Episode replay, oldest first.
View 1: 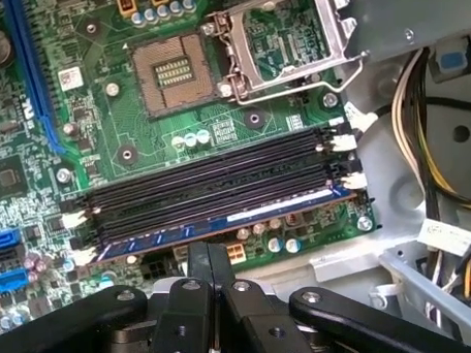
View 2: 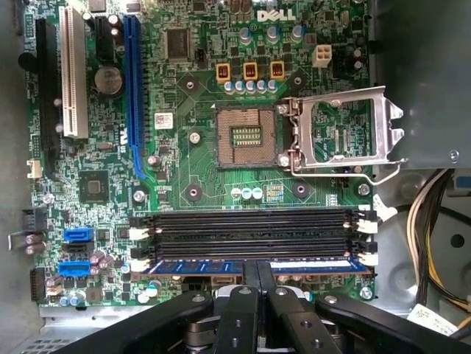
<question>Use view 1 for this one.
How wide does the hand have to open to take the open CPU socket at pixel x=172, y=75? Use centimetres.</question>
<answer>It's about 4.0 centimeters across.</answer>
